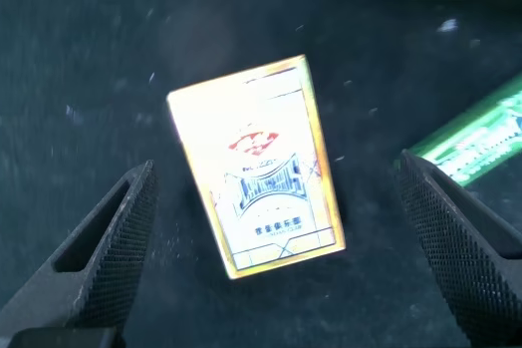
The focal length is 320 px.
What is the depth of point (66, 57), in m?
0.15
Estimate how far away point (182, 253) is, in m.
0.18
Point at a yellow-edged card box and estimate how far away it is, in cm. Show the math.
Location: (257, 164)
Edge pixels: (234, 74), (287, 264)
Apparent size = sqrt((287 - 234)**2 + (264 - 74)**2) = 197 px
Real size ~ 9.5 cm
Depth = focal length * real size / apparent size = 320 * 9.5 / 197 = 15.4 cm
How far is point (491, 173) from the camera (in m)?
0.17
